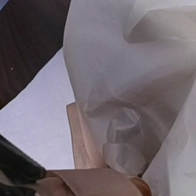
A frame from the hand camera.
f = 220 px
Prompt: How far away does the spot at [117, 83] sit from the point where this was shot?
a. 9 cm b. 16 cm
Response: b.

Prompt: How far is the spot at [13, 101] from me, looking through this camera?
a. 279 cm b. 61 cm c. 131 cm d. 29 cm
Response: d.

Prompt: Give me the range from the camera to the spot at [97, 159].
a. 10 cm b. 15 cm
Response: b.

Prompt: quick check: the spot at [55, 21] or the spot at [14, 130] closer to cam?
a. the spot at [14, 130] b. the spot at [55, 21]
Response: a.

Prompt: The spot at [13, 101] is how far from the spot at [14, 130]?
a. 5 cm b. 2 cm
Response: a.

